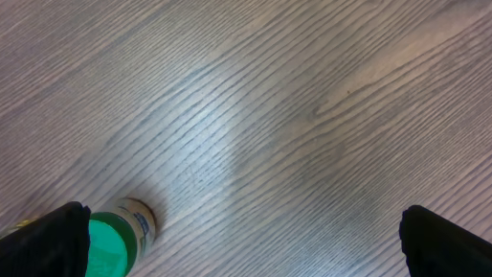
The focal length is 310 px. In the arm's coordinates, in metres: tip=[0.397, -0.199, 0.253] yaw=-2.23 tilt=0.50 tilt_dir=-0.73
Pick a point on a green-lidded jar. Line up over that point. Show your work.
Green-lidded jar: at (123, 225)
Where the gripper would land: (244, 153)
Gap right in the image ≈ -0.109 m
Gap up in the image ≈ -0.058 m
Image right, in the arm's axes = (cos(yaw), sin(yaw)) = (cos(-2.23), sin(-2.23)) = (-0.612, -0.790)
Image up, in the arm's axes = (-sin(yaw), cos(yaw)) = (0.790, -0.612)
Move = gap right * image right + gap up * image up = -0.109 * (-0.612, -0.790) + (-0.058) * (0.790, -0.612) = (0.021, 0.122) m
New position = tip + move = (0.397, -0.199) + (0.021, 0.122) = (0.418, -0.077) m
Length of the move = sqrt(0.021^2 + 0.122^2) = 0.124 m
Lined up to begin with (within 0.02 m)? 0.124 >= 0.02, so no
